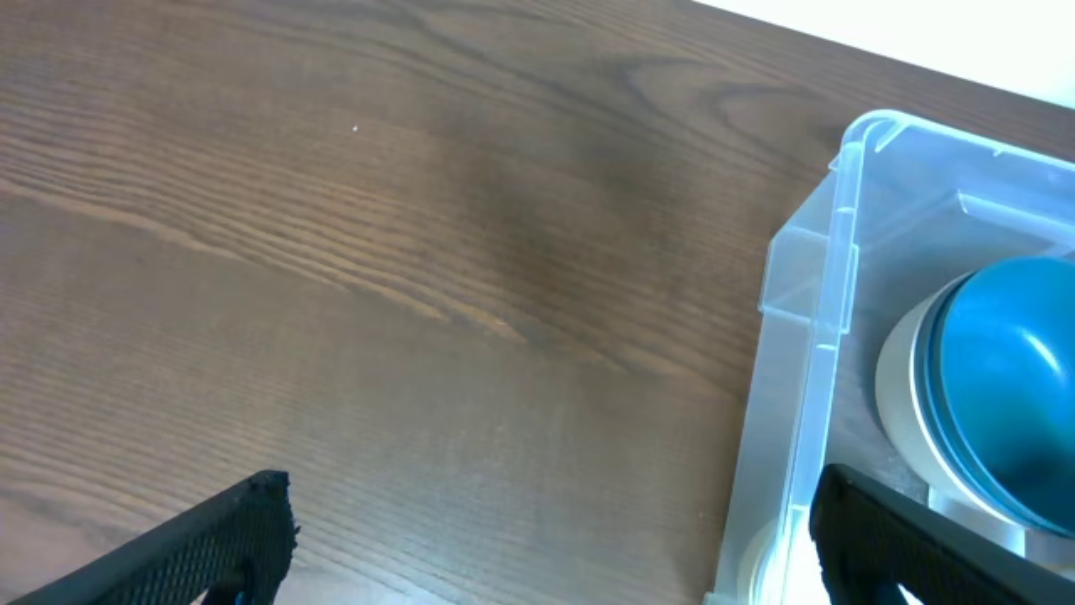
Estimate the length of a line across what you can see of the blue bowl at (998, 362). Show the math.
Actual size ≈ 14.6 cm
Opposite edges: (998, 264), (998, 508)
Apparent size = 508 − 264 = 244 px
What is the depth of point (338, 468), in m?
0.36
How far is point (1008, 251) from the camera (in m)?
0.37
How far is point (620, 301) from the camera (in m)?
0.41
